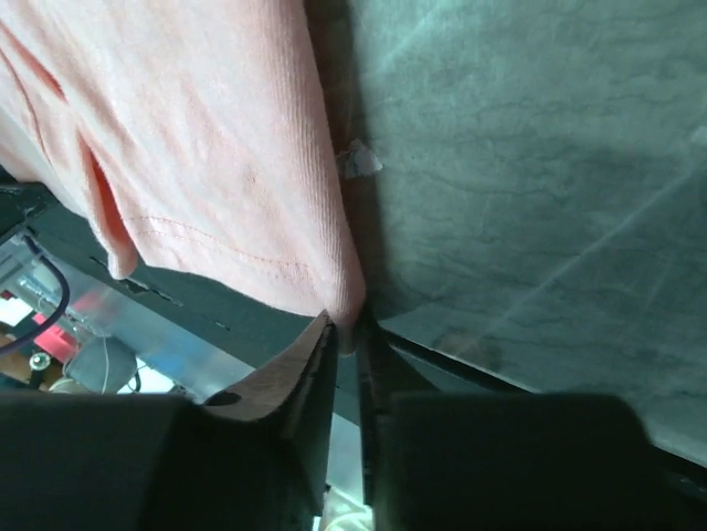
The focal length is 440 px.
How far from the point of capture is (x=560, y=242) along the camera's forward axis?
0.266 ft

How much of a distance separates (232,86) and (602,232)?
77mm

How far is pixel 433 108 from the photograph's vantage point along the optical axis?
75mm

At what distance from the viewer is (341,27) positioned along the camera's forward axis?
72 mm

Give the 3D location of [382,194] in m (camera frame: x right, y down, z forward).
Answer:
(0.005, -0.016, 0.099)

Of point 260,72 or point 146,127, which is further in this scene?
point 146,127

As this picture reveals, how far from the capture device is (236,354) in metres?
0.289

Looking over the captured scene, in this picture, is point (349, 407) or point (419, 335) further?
point (349, 407)

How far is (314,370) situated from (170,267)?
0.402 ft

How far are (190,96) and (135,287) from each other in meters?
0.226

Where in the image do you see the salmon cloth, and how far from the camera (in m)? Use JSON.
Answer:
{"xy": [199, 144], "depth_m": 0.116}

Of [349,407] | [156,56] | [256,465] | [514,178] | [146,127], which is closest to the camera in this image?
[256,465]

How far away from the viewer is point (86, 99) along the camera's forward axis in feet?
0.428

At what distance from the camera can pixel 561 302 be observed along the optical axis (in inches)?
3.66

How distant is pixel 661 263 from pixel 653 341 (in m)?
0.023

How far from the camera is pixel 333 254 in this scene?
0.111 metres

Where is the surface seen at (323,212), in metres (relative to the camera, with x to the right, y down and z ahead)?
(-0.009, -0.012, 0.102)

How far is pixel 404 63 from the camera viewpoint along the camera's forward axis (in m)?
0.071
